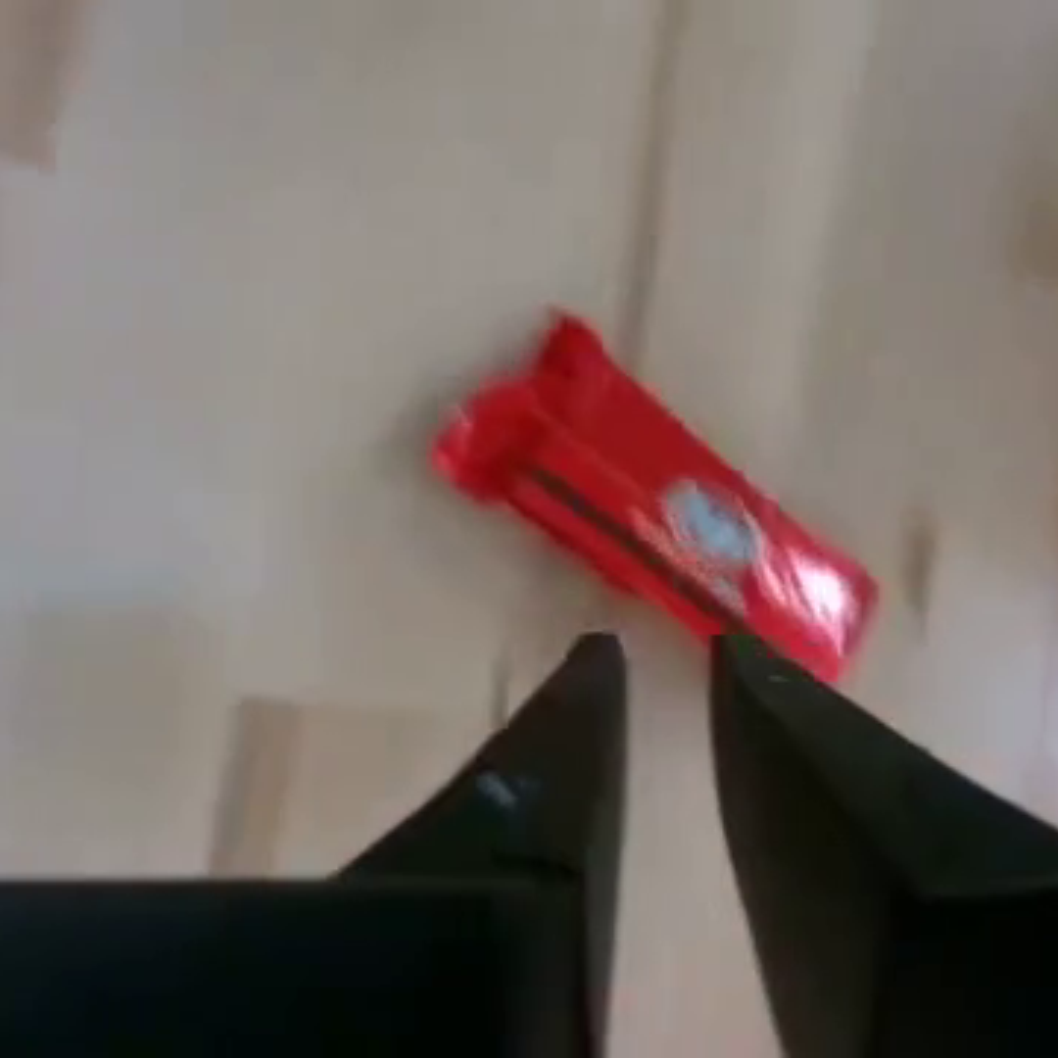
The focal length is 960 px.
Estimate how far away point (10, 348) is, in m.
0.152
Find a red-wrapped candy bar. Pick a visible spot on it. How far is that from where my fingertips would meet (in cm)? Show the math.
Where the fingertips would meet: pixel (688, 684), depth ≈ 10.9 cm
Red-wrapped candy bar: pixel (559, 445), depth ≈ 16.5 cm
Forward = object depth - fingertip depth = 16.5 - 10.9 = 5.6 cm
Right of the fingertips ≈ -1.7 cm
Down from the fingertips ≈ -3.1 cm
Total distance = sqrt(forward^2 + right^2 + down^2) = sqrt(5.6^2 + (-1.7)^2 + (-3.1)^2) = 6.6 cm
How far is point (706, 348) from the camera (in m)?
0.187
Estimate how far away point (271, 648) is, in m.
0.163
